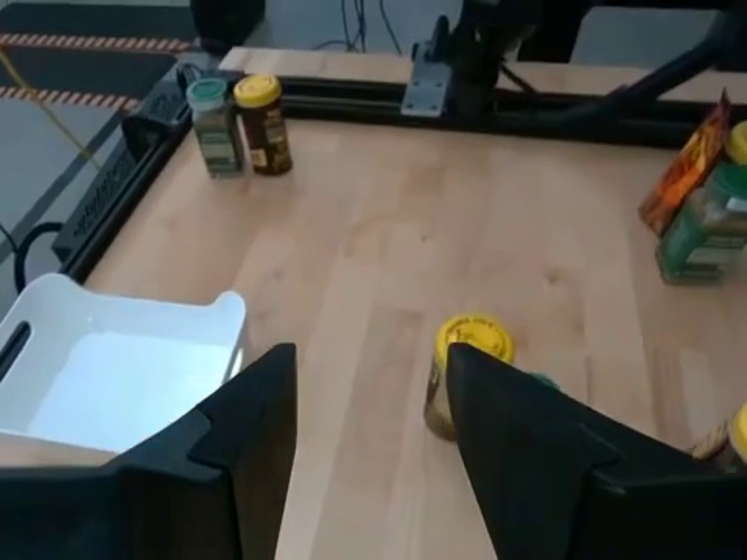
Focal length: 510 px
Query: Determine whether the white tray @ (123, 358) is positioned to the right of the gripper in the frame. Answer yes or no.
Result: no
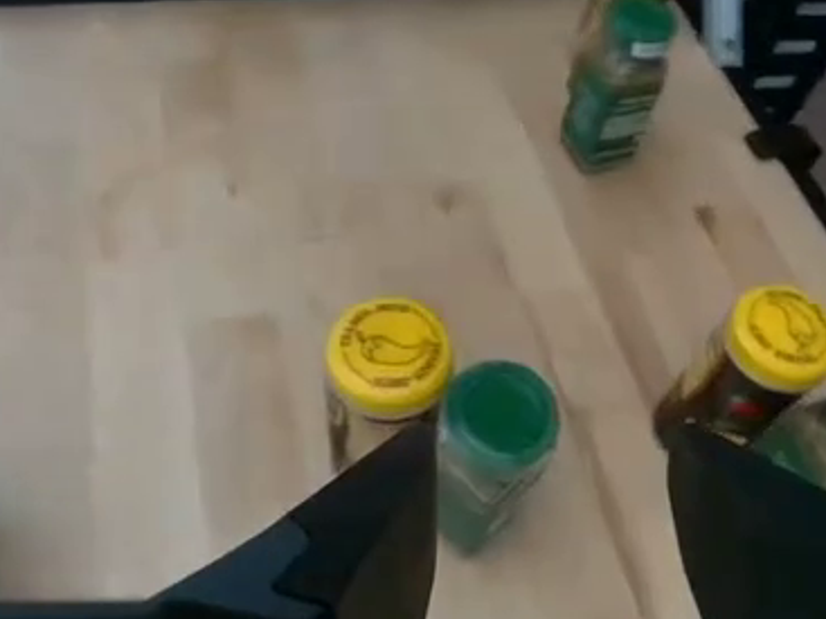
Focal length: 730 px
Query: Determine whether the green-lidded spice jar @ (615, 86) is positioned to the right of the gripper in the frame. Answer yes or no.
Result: yes
